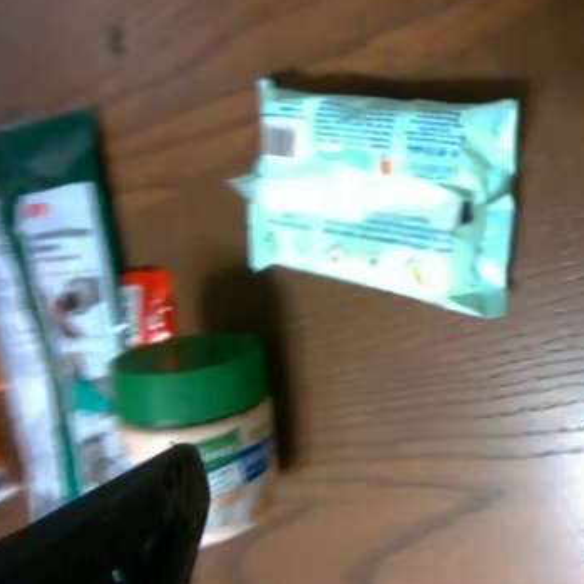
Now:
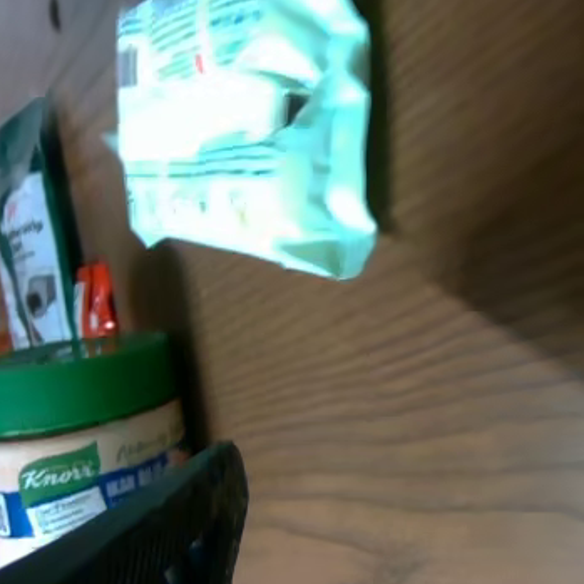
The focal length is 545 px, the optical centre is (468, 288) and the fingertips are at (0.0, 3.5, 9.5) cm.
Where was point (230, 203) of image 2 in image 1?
[406, 265]
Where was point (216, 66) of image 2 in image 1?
[408, 175]
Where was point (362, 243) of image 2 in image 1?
[497, 294]
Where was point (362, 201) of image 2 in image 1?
[503, 270]
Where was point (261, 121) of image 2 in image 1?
[445, 217]
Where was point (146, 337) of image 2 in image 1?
[241, 341]
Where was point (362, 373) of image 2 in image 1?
[470, 374]
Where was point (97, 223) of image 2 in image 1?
[158, 236]
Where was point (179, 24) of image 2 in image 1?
[367, 135]
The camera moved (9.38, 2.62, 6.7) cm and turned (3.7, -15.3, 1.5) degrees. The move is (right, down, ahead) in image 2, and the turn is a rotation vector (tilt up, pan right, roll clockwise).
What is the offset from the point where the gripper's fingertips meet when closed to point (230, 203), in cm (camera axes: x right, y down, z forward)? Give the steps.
In image 1: (406, 265)
Lens distortion: small
Without the rotation = (406, 265) rotated by (-3.7, 15.3, -1.5) degrees = (552, 300)
Disparity in x = 552 - 230 = 322 px
Pixels from centre = 552 - 468 = 84 px
Depth = (focal length * move right - pixels from centre * move ahead) / disparity = (545 * 9.38 - 84 * 6.7) / 322 = (5112.1 - 562.8) / 322 = 4549.3 / 322 = 14.1 cm
Right of the camera = (x - centre x) * depth / focal length = (230 - 468) * 14.1 / 545 = -6.2 cm
Down from the camera = (y - centre y) * depth / focal length = (203 - 288) * 14.1 / 545 = -2.2 cm
From the fingertips = (right, down, depth) - fingertips = (-6.2, -2.2, 14.1) - (0.0, 3.5, 9.5) = (-6.2, -5.7, 4.6) cm
Would closing now pinch that exact spot? no
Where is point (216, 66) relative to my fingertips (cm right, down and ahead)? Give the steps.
In image 1: (408, 175)
Lens distortion: small
Without the rotation = (408, 175) rotated by (-3.7, 15.3, -1.5) degrees = (552, 211)
Disparity in x = 552 - 216 = 336 px
Pixels from centre = 552 - 468 = 84 px
Depth = (focal length * move right - pixels from centre * move ahead) / disparity = (545 * 9.38 - 84 * 6.7) / 336 = (5112.1 - 562.8) / 336 = 4549.3 / 336 = 13.5 cm
Right of the camera = (x - centre x) * depth / focal length = (216 - 468) * 13.5 / 545 = -6.2 cm
Down from the camera = (y - centre y) * depth / focal length = (66 - 288) * 13.5 / 545 = -5.5 cm
From the fingertips = (right, down, depth) - fingertips = (-6.2, -5.5, 13.5) - (0.0, 3.5, 9.5) = (-6.2, -9.0, 4.0) cm
Would closing now pinch that exact spot? no
